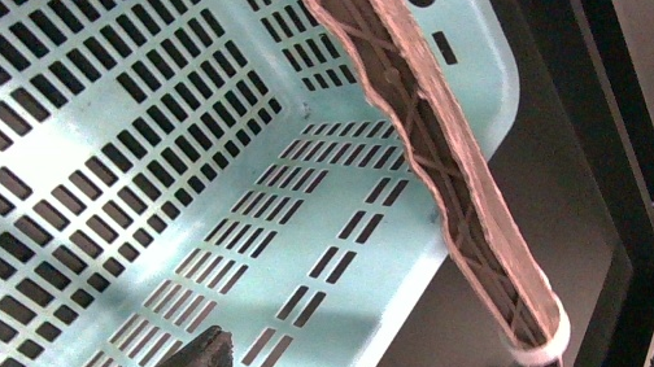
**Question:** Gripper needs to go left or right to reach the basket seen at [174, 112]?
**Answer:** left

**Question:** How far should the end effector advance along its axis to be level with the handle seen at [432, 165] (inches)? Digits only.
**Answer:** 1.8

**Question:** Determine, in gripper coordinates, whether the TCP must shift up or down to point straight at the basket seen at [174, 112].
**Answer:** down

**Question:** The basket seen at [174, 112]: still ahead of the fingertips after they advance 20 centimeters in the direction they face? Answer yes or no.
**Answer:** yes

